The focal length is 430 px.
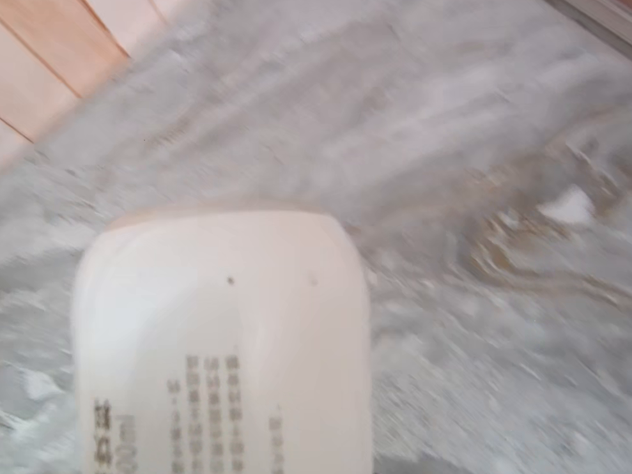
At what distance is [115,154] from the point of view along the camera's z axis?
34.9 centimetres

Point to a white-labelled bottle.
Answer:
[222,344]

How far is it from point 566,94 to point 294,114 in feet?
0.518

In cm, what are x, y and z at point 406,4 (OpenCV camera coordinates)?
(5.8, -15.1, 32.4)

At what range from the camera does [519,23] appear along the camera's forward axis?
29.6cm

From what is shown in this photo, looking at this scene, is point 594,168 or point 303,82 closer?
point 594,168

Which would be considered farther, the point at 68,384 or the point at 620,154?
the point at 68,384

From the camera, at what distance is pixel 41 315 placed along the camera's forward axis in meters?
0.311

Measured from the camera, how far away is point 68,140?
1.220 feet

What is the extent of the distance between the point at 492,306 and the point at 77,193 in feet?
1.061

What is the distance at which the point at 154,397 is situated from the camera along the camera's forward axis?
0.205 ft

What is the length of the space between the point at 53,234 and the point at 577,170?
370 mm

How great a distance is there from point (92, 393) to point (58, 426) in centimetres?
27.9

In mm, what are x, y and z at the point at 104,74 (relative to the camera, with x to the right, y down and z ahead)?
(-221, -159, 418)

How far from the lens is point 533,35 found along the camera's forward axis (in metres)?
0.291

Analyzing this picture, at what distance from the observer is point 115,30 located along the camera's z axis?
0.396m

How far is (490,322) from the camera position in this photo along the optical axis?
0.241 metres

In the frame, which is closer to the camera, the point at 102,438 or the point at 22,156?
the point at 102,438
